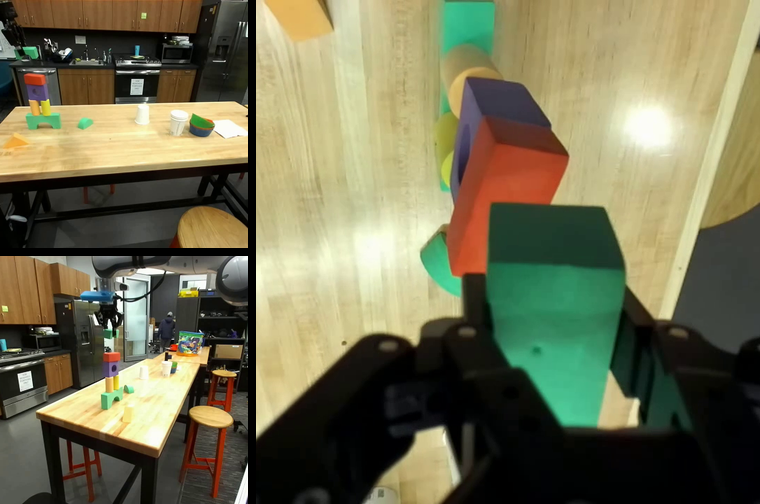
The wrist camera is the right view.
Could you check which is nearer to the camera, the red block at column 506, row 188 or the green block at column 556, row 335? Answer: green block
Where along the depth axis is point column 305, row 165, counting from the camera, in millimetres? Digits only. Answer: 486
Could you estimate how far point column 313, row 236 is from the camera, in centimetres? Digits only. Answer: 52.9
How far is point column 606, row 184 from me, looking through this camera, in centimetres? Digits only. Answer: 56.3
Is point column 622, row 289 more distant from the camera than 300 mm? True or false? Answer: false
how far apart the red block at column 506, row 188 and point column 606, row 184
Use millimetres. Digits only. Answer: 343
